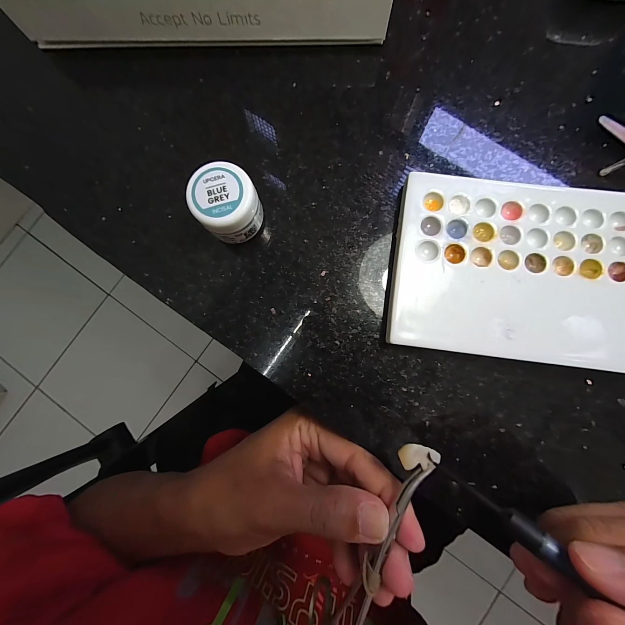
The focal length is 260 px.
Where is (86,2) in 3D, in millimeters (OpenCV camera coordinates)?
(-124, -170, 144)

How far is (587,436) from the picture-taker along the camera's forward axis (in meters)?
0.139

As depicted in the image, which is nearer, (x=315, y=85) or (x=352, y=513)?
(x=352, y=513)

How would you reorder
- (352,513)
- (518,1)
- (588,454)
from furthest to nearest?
(518,1)
(588,454)
(352,513)

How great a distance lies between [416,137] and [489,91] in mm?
52

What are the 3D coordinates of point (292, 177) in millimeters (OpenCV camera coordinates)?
(-12, -80, 156)

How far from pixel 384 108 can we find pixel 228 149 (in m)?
0.097

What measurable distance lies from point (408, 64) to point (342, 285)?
0.465ft

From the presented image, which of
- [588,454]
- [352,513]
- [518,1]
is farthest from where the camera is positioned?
[518,1]

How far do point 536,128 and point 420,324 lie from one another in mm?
137

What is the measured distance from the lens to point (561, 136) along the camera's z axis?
0.501ft

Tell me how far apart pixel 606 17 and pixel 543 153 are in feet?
0.320

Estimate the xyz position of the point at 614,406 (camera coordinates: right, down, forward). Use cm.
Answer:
(15.9, 5.0, 13.9)

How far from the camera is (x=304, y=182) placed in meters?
0.156

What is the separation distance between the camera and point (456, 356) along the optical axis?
144 millimetres

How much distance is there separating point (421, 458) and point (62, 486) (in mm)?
528

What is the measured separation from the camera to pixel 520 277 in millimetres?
136

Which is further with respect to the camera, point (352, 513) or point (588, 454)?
point (588, 454)

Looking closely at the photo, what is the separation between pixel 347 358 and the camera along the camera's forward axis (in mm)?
147

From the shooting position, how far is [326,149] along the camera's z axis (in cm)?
15.7

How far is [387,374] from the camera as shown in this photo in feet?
0.476

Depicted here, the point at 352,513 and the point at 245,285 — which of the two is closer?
the point at 352,513

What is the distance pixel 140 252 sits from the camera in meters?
0.155
